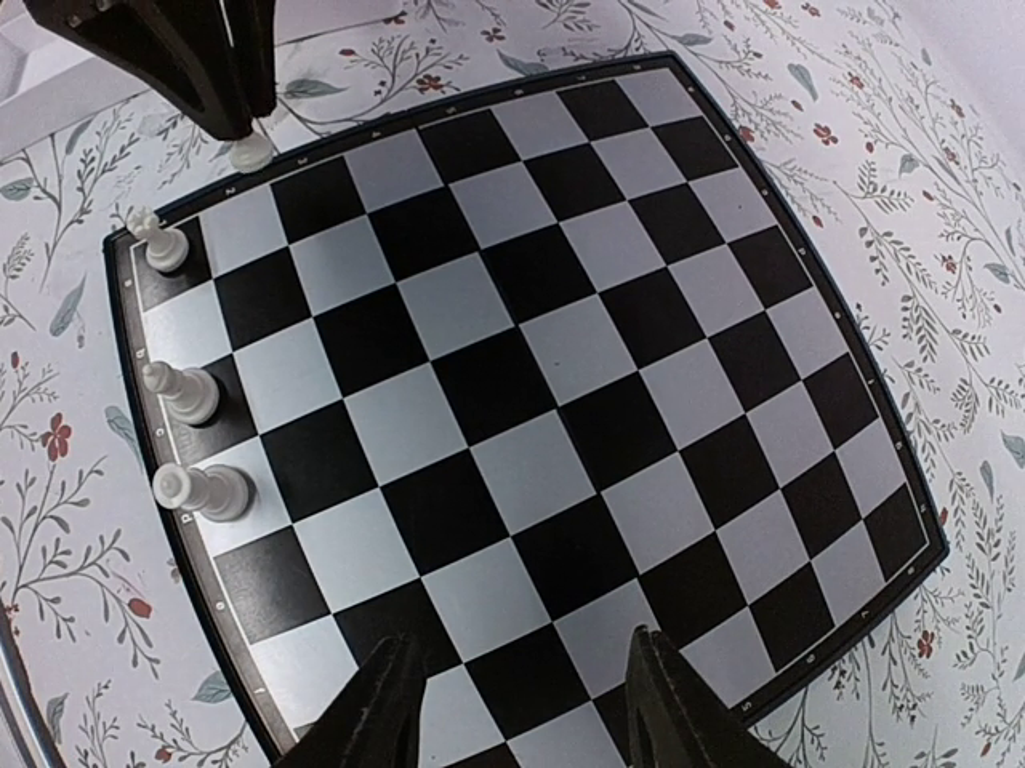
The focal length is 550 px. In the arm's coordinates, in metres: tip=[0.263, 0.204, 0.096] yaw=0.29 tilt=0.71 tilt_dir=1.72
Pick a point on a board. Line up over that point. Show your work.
Board: pixel (556, 399)
Going straight down, the gripper lands at: (494, 605)
Offset right in the image ≈ 0.022 m
Offset up in the image ≈ 0.067 m
Image right, in the arm's axes = (cos(yaw), sin(yaw)) = (cos(0.29), sin(0.29)) = (0.958, 0.286)
Image up, in the arm's axes = (-sin(yaw), cos(yaw)) = (-0.286, 0.958)
Move = offset right × image right + offset up × image up = 0.022 × (0.958, 0.286) + 0.067 × (-0.286, 0.958) = (0.002, 0.070) m
Target = tip + move = (0.263, 0.204) + (0.002, 0.070) = (0.265, 0.274) m
Distance to move = √(0.002² + 0.070²) = 0.070 m
Lined up to begin with (within 0.02 m)? 0.070 ≥ 0.02, so no
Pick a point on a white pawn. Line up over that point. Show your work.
White pawn: pixel (189, 392)
Going straight down, the gripper lands at: (494, 605)
Offset right in the image ≈ -0.099 m
Offset up in the image ≈ 0.064 m
Image right, in the arm's axes = (cos(yaw), sin(yaw)) = (cos(0.29), sin(0.29)) = (0.958, 0.286)
Image up, in the arm's axes = (-sin(yaw), cos(yaw)) = (-0.286, 0.958)
Move = offset right × image right + offset up × image up = -0.099 × (0.958, 0.286) + 0.064 × (-0.286, 0.958) = (-0.113, 0.033) m
Target = tip + move = (0.263, 0.204) + (-0.113, 0.033) = (0.150, 0.237) m
Distance to move = √((-0.113)² + 0.033²) = 0.118 m
Lined up to begin with (within 0.02 m)? 0.118 ≥ 0.02, so no
